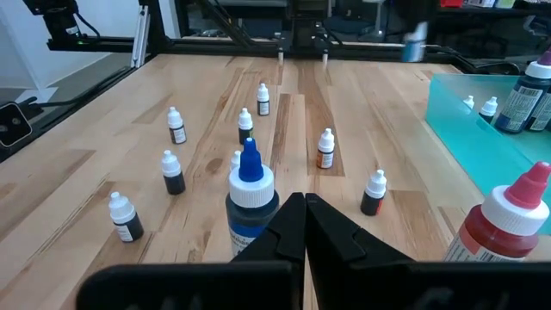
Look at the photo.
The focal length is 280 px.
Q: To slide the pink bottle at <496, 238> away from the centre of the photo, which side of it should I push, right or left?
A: left
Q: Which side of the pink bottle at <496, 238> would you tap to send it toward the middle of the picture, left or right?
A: right
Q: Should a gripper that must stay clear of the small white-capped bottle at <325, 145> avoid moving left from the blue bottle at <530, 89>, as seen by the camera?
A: yes
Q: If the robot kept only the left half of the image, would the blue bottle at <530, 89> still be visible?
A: no
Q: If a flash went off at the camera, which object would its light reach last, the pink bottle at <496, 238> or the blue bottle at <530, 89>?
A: the blue bottle
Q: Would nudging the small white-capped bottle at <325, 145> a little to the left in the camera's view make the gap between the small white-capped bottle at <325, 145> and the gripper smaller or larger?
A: smaller
